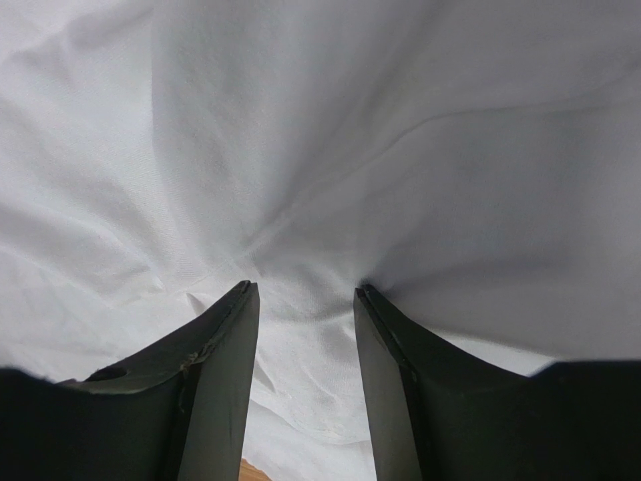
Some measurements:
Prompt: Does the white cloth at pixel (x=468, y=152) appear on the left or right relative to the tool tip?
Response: right

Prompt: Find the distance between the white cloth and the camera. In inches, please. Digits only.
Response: 4.1

